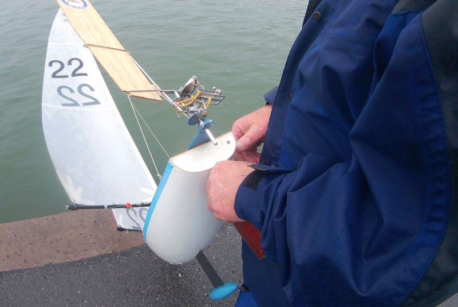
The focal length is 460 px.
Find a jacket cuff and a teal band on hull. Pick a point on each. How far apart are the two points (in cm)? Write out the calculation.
Jacket cuff: pixel (257, 193), depth: about 73.6 cm
Teal band on hull: pixel (157, 197), depth: about 95.8 cm
Offset in the image plane: about 19.8 cm
Depth offset = 95.8 - 73.6 = 22.2 cm
Straight-line distance = sqrt(offset in the image plane^2 + depth offset^2) = sqrt(19.8^2 + 22.2^2) = 29.7 cm
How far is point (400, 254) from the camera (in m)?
0.582
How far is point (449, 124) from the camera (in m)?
0.541
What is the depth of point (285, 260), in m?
0.673
